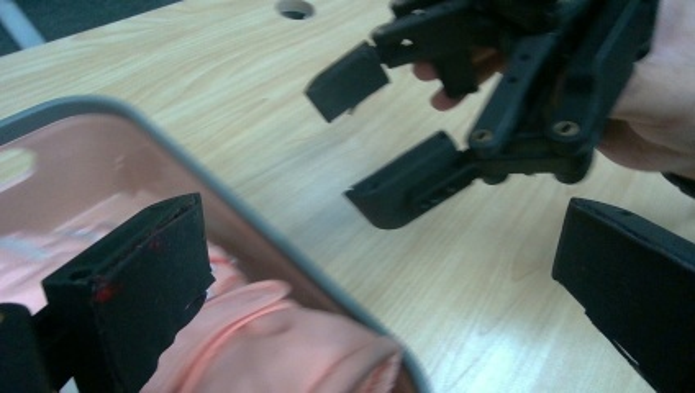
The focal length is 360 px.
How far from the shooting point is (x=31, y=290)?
0.696 ft

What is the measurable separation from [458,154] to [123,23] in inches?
16.95

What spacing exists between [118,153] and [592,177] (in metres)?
0.434

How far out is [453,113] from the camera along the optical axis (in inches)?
15.41

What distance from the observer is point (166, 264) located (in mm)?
69

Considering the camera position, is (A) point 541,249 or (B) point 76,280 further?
(A) point 541,249

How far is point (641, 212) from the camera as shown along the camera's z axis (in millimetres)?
356

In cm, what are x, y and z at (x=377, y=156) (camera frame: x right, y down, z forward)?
(2.9, -3.9, 34.0)

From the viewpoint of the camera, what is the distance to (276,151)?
12.73 inches

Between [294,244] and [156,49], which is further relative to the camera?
[156,49]

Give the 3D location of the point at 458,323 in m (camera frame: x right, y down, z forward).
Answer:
(0.082, 0.094, 0.262)

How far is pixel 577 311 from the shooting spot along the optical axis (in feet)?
0.929

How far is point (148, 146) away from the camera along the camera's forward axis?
0.723ft

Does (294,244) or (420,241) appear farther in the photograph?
(420,241)

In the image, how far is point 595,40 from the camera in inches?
4.26

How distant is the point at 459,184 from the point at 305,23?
396mm

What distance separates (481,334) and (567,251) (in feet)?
0.658

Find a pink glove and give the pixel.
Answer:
(269,336)
